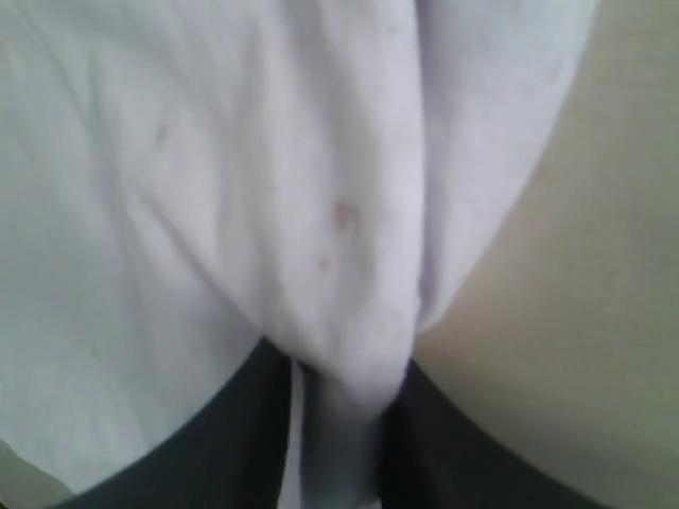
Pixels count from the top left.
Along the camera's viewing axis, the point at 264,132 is 10.1 centimeters out.
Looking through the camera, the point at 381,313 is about 9.4 centimeters away.
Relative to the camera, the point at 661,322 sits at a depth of 8.3 centimeters.
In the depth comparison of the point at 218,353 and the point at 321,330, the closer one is the point at 321,330.
